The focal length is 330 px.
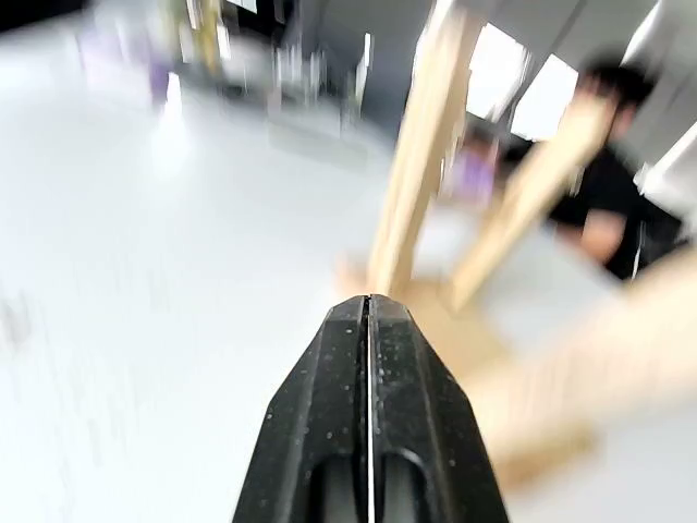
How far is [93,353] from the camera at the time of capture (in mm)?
178

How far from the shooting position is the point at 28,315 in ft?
0.588

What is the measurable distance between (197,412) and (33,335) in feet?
0.310

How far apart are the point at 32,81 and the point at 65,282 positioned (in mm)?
371

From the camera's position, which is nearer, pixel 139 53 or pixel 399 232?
pixel 399 232

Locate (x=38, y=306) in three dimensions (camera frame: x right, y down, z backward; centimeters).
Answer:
(-18.1, 1.3, -18.5)

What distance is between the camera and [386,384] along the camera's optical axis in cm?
6.1

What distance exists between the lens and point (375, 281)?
30.6 centimetres

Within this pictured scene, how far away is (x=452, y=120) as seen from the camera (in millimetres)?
210

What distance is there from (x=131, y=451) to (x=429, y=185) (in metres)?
0.228

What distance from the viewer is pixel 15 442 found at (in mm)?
136

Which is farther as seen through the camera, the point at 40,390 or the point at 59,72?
the point at 59,72

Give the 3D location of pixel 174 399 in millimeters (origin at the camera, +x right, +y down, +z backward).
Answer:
(-99, 62, -176)

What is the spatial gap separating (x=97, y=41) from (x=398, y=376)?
662 millimetres

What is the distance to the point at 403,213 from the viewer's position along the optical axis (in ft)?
0.802

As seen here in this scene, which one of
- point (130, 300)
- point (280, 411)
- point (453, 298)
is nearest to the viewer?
point (280, 411)

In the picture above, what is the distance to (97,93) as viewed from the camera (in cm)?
43.2

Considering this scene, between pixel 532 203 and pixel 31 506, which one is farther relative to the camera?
pixel 532 203

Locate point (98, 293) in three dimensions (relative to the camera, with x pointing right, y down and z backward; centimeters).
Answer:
(-16.3, 0.6, -20.6)

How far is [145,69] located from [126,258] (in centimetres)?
42.9

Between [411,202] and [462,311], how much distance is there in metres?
0.154

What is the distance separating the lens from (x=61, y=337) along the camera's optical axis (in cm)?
17.7

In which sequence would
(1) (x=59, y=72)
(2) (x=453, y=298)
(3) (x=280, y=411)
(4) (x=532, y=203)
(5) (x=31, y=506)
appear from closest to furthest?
1. (3) (x=280, y=411)
2. (5) (x=31, y=506)
3. (4) (x=532, y=203)
4. (2) (x=453, y=298)
5. (1) (x=59, y=72)
